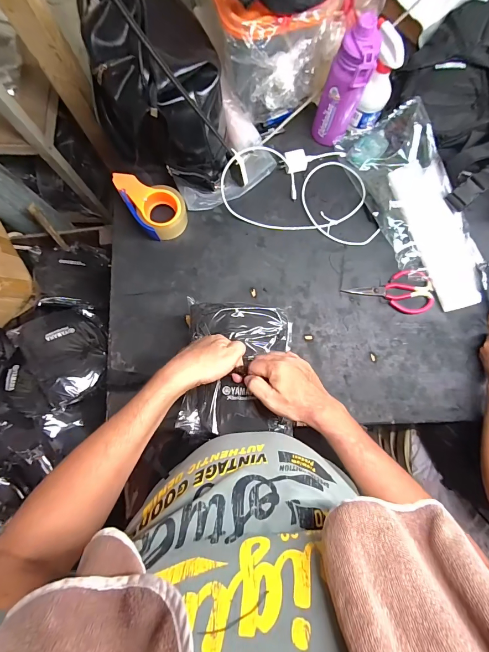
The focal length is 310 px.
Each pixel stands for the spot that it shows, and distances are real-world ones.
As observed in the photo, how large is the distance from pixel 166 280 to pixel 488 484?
732 millimetres

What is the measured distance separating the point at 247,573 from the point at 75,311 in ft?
2.447

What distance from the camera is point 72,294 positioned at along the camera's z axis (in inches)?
32.87

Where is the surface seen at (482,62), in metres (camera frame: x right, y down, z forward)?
(0.519, -0.574, 0.676)

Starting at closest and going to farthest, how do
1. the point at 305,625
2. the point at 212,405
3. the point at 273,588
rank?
1. the point at 305,625
2. the point at 273,588
3. the point at 212,405

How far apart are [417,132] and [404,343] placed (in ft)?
1.526

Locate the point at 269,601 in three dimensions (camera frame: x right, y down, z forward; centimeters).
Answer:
(1.6, 17.7, 19.9)

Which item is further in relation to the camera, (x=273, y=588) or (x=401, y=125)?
(x=401, y=125)

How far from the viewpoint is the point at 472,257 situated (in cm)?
67.0

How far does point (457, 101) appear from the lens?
69.6cm

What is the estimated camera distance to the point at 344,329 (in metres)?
0.667

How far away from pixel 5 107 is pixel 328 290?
0.949 meters

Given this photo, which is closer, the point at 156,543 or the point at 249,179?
the point at 156,543

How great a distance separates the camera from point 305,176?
70.8 centimetres

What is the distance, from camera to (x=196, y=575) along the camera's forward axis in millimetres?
215

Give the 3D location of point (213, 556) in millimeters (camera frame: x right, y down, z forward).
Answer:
(-24, 173, 233)

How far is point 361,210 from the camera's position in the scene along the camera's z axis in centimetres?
70.2

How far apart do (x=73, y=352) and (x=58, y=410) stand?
130mm

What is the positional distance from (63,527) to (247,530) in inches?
7.47

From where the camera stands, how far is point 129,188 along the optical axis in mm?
631

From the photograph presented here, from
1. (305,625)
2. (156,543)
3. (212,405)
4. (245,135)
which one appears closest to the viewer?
(305,625)

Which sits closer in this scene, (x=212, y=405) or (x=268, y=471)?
(x=268, y=471)

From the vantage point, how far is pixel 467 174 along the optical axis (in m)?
0.658
